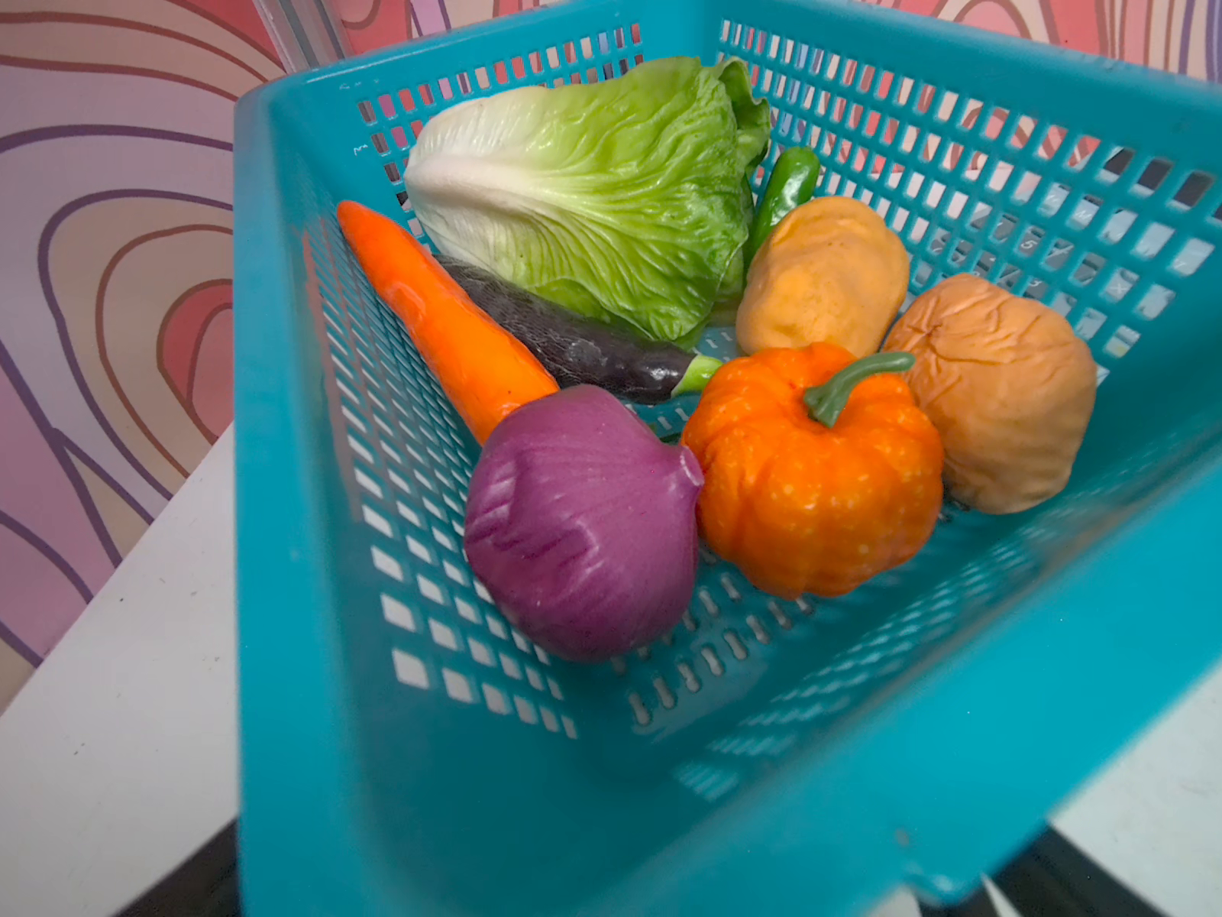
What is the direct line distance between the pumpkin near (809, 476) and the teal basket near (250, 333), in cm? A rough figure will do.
Approximately 14 cm
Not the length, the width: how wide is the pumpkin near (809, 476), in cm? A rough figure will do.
Approximately 7 cm
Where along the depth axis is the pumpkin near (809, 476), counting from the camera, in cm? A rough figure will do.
Approximately 14 cm
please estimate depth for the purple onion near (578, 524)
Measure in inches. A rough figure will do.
Approximately 5 in
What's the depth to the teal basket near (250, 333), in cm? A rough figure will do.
Approximately 12 cm
